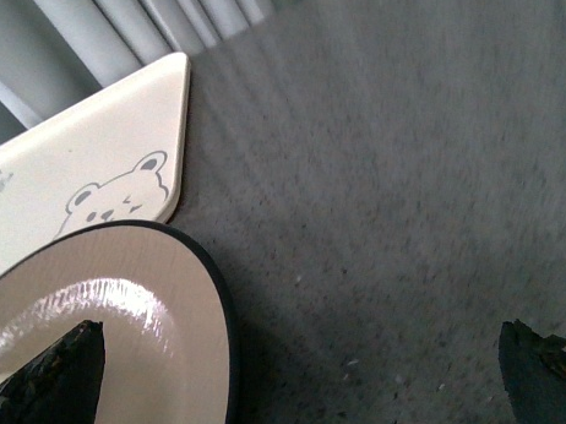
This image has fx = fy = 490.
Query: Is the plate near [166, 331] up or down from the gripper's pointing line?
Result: Down.
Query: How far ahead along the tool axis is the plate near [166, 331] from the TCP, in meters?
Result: 0.101 m.
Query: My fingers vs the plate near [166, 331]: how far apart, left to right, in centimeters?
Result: 4.8 cm to the left.
